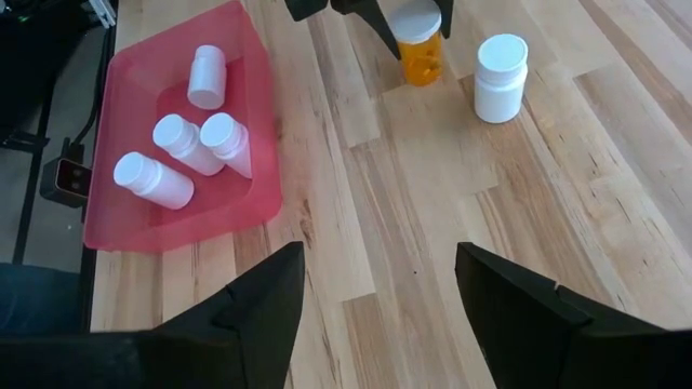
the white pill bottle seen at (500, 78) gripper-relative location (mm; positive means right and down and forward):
101, -45, 184
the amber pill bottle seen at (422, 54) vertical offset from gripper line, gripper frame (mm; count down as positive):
-63
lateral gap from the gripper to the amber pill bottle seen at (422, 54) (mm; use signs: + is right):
51
